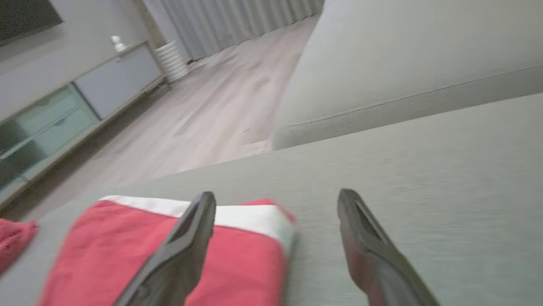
> how far away is pixel (16,79) from pixel (71,194)
Report lengths in feet.
3.4 feet
> At what distance from the camera does pixel (71,194) appear, in feet?
5.6 feet
> Please estimate how far pixel (315,41) lies from pixel (6,108). Report lengths in feet.
7.2 feet
> Which is closest to the camera between pixel (123,219) and pixel (315,41)?
pixel (123,219)
> How much more remote from the camera is pixel (16,79) than pixel (208,150), in feet?
2.1 feet
> Work out how far pixel (6,108) is from the camera's viewpoint. Report lengths in feet.
6.6 feet
> Along the viewing direction, how far away is pixel (164,10), in feet?
12.1 feet
